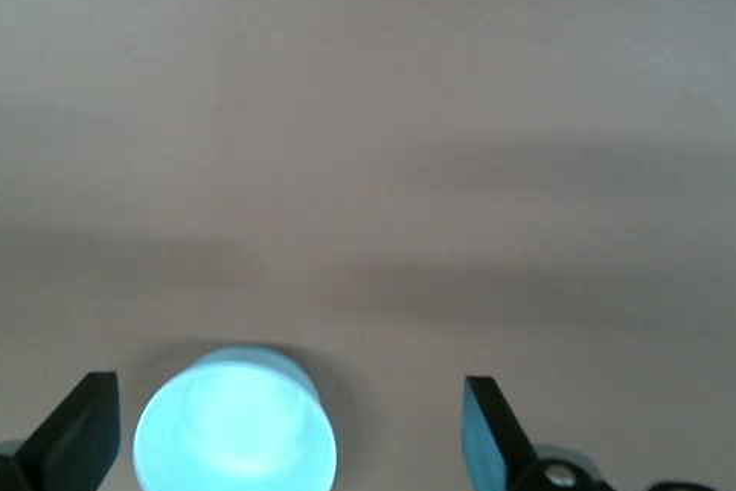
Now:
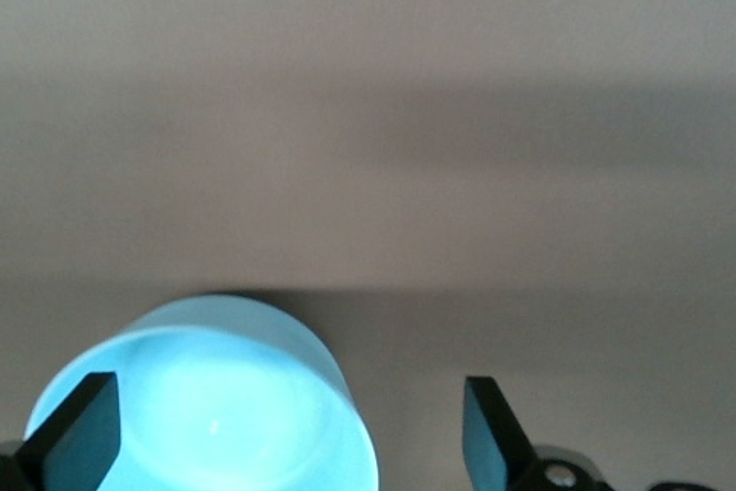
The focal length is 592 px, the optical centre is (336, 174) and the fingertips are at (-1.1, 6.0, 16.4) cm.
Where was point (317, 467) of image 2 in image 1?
[301, 456]
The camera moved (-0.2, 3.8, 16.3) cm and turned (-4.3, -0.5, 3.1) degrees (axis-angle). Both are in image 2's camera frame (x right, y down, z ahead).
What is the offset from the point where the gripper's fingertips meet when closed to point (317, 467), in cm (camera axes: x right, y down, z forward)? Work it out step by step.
Match in image 1: (301, 456)
Lens distortion: small
With the camera's turn undone = (301, 456) rotated by (4.3, 0.5, -3.1) degrees = (321, 404)
Disparity in y = 404 - 467 = -63 px
Pixels from centre = 404 - 174 = 230 px
Depth = (focal length · move down - pixels from centre · move ahead) / disparity = (592 · 3.8 - 230 · 16.3) / (-63) = (2249.6 - 3749) / (-63) = -1499.4 / (-63) = 23.8 cm
Right of the camera = (x - centre x) · depth / focal length = (317 - 336) · 23.8 / 592 = -0.8 cm
Down from the camera = (y - centre y) · depth / focal length = (467 - 174) · 23.8 / 592 = 11.8 cm
Offset = (right, down, depth) - fingertips = (-0.8, 11.8, 23.8) - (-1.1, 6.0, 16.4) = (0.3, 5.8, 7.4) cm
Between the fingers? no
